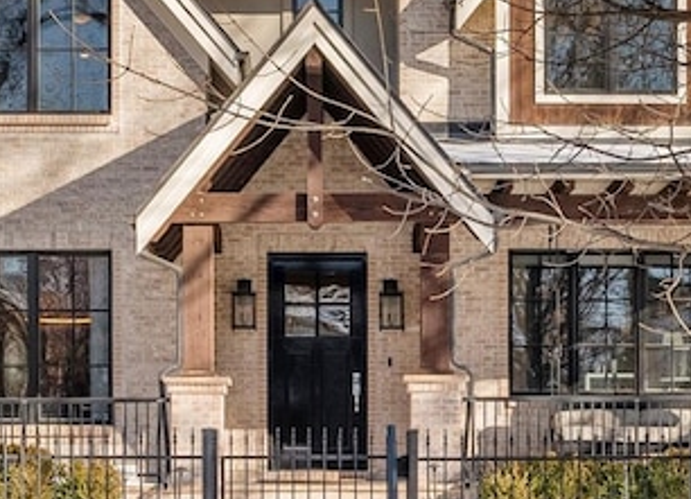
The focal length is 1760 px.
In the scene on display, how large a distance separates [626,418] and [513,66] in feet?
14.8

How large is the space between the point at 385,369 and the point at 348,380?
1.56 ft

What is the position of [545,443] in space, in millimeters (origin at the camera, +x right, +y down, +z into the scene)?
(2334, 2267, 20712)

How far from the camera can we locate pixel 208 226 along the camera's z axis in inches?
761

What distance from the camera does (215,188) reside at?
20.6 m

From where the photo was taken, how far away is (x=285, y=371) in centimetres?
2177

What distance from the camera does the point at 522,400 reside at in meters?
20.8

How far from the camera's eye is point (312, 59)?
60.7 ft

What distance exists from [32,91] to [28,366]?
3397 millimetres

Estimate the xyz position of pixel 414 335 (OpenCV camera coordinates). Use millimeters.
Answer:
(849, 1057, 21786)

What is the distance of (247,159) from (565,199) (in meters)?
3.73

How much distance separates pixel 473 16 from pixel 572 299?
3.79 m

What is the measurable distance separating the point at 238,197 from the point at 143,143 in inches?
115

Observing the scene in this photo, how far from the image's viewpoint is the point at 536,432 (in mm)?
21161

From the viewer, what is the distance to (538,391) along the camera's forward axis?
2163cm

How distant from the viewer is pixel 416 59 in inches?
889

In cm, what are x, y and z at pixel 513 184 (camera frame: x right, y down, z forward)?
(197, -77, 2062)

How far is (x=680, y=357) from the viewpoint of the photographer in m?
21.8
